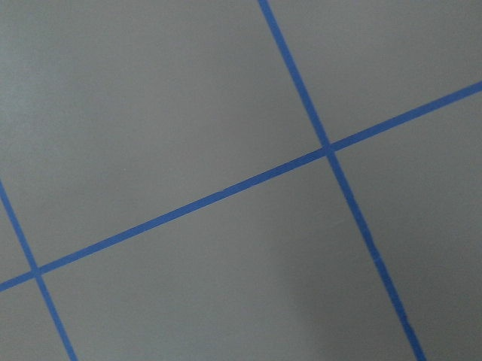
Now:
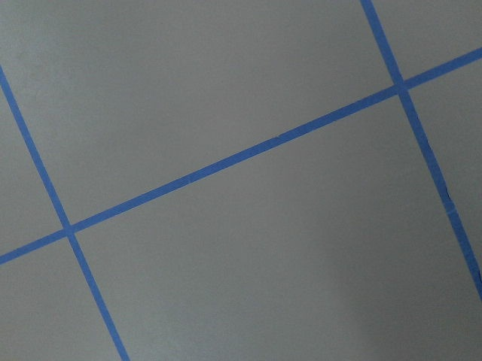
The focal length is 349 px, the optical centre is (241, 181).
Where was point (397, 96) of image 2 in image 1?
[325, 157]
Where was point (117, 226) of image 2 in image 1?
[80, 269]
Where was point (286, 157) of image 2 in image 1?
[230, 209]
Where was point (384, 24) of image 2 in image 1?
[313, 94]
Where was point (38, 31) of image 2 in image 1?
[11, 93]
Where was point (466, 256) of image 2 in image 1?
[390, 299]
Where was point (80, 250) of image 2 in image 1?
[46, 290]
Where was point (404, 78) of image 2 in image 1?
[331, 142]
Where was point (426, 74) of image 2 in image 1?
[351, 138]
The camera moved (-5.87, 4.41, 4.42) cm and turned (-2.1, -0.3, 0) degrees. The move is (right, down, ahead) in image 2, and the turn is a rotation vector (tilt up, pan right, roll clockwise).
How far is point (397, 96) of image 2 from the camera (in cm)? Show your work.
Same point in image 1: (325, 157)
Lens distortion: small
Without the rotation = (325, 157) rotated by (2.1, 0.3, 0) degrees = (327, 144)
Disparity in x = 327 - 397 = -70 px
Pixels from centre = 327 - 241 = 86 px
Depth = (focal length * move right - pixels from centre * move ahead) / disparity = (349 * (-5.87) - 86 * 4.42) / (-70) = (-2048.63 - 380.12) / (-70) = -2428.75 / (-70) = 34.7 cm
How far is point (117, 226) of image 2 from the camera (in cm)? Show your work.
Same point in image 1: (80, 269)
Lens distortion: small
Without the rotation = (80, 269) rotated by (2.1, 0.3, 0) degrees = (84, 255)
Disparity in x = 84 - 117 = -33 px
Pixels from centre = 84 - 241 = -157 px
Depth = (focal length * move right - pixels from centre * move ahead) / disparity = (349 * (-5.87) - (-157) * 4.42) / (-33) = (-2048.63 - (-693.94)) / (-33) = -1354.69 / (-33) = 41.1 cm
